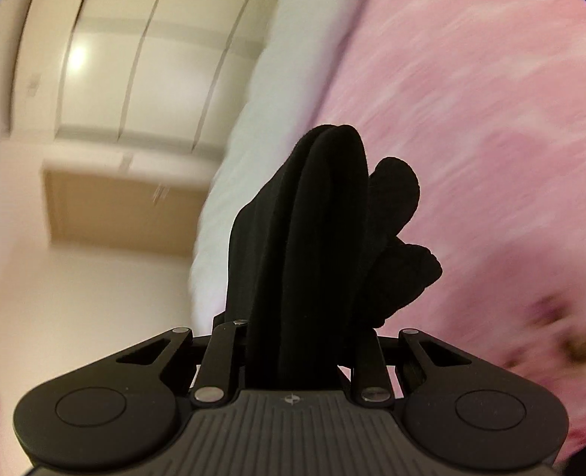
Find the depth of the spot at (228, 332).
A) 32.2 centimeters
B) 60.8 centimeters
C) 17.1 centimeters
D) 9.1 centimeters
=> D)
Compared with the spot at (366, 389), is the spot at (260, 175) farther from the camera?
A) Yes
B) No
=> A)
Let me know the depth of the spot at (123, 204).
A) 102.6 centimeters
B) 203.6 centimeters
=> B)
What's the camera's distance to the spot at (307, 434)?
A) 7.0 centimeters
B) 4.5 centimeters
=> B)
